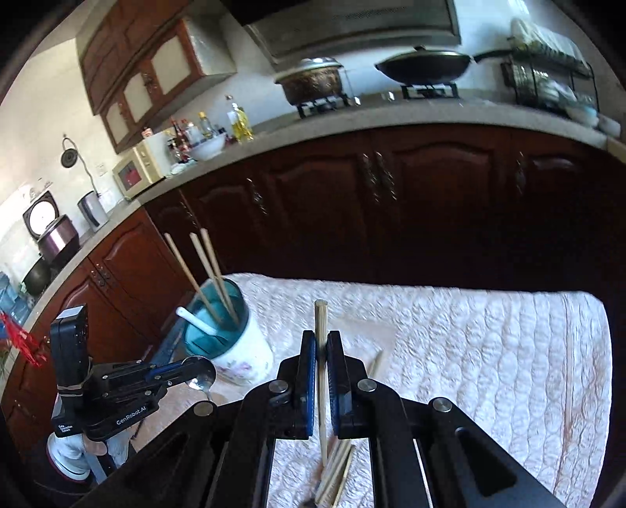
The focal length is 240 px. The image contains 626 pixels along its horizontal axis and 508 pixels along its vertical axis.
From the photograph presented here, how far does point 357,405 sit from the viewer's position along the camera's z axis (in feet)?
0.237

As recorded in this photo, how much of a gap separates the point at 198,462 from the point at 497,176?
74.0 centimetres

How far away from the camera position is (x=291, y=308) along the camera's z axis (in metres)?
0.410

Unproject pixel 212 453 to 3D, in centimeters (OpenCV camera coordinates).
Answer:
(-2.8, 4.9, 4.9)

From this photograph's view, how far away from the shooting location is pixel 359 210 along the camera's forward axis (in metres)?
0.709

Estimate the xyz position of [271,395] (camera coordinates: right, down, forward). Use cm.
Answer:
(-1.4, 4.0, 7.3)

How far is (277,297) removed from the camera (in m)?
0.426

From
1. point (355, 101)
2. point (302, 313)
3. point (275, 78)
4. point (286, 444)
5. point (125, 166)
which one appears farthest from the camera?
point (125, 166)

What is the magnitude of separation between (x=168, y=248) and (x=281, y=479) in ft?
4.299

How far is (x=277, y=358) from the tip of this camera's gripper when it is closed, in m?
0.280

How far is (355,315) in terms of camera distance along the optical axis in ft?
1.177

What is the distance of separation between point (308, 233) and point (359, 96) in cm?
70.7

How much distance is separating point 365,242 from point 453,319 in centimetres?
52.1

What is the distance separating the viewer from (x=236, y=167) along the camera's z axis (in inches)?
28.31

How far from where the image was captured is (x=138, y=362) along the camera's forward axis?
207 mm

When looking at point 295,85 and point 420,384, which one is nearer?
point 420,384

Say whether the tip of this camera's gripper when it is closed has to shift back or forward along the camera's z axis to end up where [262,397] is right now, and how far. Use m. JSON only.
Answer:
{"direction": "back", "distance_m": 0.057}

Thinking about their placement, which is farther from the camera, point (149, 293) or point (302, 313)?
point (149, 293)

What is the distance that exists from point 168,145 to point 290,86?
0.807m

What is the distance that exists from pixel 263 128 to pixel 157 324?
121.7 centimetres

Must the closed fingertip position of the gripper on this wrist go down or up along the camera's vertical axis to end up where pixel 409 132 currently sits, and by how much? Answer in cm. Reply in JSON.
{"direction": "up", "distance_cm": 39.7}

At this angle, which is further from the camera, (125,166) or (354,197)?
(125,166)

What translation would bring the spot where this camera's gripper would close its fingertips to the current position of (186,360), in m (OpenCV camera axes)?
(-0.137, 0.052, 0.090)

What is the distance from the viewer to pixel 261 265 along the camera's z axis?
103.7 centimetres

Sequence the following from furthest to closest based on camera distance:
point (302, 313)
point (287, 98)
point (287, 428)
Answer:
point (287, 98)
point (302, 313)
point (287, 428)

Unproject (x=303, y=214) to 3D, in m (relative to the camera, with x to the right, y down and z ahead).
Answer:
(-0.038, -0.208, 0.783)

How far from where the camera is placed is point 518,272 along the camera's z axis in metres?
0.618
